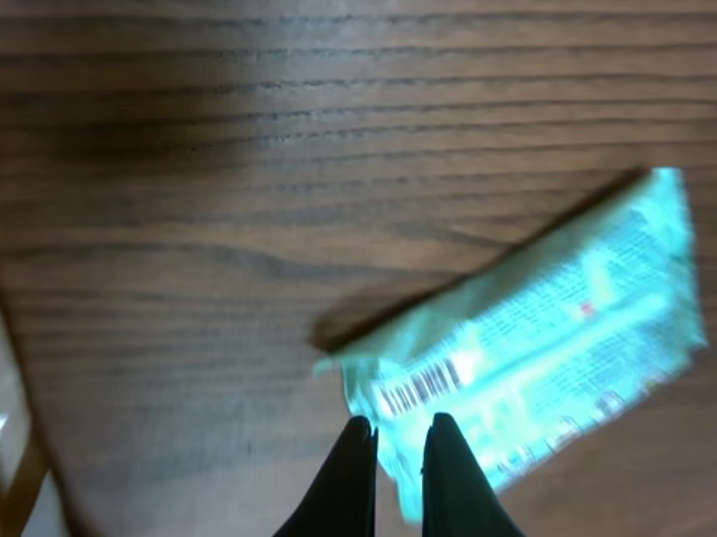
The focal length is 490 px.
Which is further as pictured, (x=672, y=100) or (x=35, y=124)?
(x=672, y=100)

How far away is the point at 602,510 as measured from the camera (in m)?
0.222

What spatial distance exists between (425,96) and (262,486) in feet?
0.442

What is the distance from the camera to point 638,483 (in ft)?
0.729

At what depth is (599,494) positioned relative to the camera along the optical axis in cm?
21.7

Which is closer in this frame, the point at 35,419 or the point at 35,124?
the point at 35,124

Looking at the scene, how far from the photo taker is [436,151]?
14.1 centimetres

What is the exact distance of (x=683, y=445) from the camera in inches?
8.75

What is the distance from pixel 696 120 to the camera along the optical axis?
16.2 centimetres

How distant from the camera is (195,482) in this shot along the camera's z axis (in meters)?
0.157

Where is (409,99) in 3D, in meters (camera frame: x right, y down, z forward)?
(0.014, -0.047, 0.134)

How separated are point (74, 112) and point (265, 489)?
125 mm

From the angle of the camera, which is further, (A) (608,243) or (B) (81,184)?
(A) (608,243)

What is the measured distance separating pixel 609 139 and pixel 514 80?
0.043 metres

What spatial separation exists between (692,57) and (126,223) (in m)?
0.182

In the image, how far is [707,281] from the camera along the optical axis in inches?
7.49

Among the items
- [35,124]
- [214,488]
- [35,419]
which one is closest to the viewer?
[35,124]

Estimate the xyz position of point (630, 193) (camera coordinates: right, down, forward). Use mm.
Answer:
(92, -25, 157)

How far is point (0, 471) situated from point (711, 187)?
242 millimetres

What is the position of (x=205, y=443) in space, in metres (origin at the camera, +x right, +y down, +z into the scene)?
(-0.047, 0.054, 0.153)

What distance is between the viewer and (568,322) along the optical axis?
0.149 metres

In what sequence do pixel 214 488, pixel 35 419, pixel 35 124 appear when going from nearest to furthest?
pixel 35 124 → pixel 35 419 → pixel 214 488

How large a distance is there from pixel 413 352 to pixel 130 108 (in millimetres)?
97
